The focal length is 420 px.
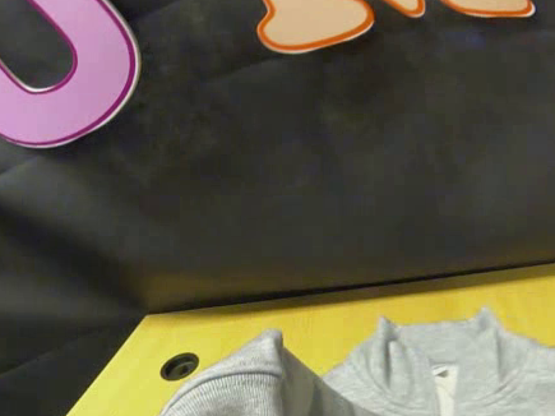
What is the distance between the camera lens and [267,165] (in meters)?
0.46

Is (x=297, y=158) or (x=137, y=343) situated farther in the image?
(x=137, y=343)

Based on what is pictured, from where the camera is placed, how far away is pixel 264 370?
14.9 cm

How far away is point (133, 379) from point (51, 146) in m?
0.36

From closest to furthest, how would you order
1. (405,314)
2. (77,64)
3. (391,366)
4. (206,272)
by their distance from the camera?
(391,366) → (77,64) → (405,314) → (206,272)

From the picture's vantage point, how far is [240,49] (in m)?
0.41

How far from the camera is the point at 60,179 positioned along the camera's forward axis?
0.48 metres

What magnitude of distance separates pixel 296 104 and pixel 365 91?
0.08 meters

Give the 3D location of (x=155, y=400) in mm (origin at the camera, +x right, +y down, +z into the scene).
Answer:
(-132, 249, 405)

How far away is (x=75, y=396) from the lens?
1.896 feet

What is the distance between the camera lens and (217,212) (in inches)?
19.19

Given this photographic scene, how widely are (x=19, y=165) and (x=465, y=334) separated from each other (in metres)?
0.58

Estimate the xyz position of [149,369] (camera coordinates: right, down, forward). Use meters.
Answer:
(-0.159, 0.235, 0.470)

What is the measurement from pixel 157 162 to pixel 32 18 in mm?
257

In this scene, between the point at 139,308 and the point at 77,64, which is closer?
the point at 77,64

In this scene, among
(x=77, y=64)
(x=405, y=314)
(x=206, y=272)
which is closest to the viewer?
(x=77, y=64)

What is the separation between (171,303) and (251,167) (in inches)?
10.20

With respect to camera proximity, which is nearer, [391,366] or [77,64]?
[391,366]

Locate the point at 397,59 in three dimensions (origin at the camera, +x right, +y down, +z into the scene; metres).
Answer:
(0.138, -0.179, 0.391)

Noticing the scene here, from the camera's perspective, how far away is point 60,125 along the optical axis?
17.59 inches

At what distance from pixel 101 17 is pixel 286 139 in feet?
0.81

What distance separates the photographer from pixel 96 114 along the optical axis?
440 mm

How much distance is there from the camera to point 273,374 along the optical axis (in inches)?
5.88
